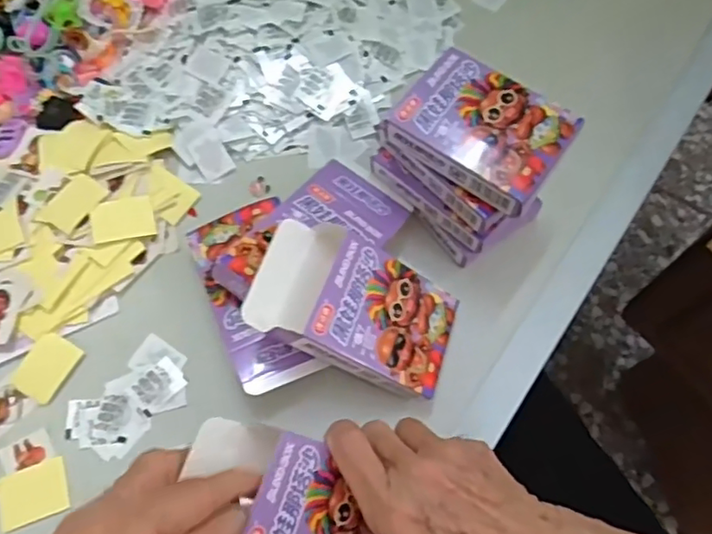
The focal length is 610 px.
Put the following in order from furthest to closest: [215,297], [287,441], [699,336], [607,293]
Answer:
[607,293], [699,336], [215,297], [287,441]

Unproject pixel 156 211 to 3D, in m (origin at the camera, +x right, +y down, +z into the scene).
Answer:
(-0.137, -0.038, 0.423)

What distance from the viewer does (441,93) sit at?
351 millimetres

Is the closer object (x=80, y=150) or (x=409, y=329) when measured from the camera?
(x=409, y=329)

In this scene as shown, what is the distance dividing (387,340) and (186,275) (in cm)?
15.1

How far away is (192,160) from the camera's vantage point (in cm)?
43.8

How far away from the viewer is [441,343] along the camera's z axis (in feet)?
1.204

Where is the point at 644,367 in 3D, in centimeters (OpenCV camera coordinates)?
(48.4, 16.9, 103.1)

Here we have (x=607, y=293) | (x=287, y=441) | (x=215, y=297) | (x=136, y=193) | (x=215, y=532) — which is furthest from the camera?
(x=607, y=293)

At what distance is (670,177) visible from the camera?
3.707 feet

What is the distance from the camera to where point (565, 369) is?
40.65 inches

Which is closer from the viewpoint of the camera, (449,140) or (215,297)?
(449,140)

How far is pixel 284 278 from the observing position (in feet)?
1.129

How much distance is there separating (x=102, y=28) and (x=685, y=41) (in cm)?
45.0

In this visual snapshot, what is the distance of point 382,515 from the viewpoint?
27.2 cm

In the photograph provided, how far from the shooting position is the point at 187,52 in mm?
455

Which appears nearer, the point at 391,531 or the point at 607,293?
the point at 391,531

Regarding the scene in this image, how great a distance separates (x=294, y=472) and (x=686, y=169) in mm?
1094

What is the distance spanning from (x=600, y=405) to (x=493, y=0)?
2.420 ft

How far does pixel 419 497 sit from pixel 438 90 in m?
0.220

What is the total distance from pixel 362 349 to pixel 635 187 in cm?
23.2

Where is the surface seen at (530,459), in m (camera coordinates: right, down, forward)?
(0.143, 0.157, 0.501)

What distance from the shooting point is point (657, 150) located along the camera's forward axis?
42.8 cm
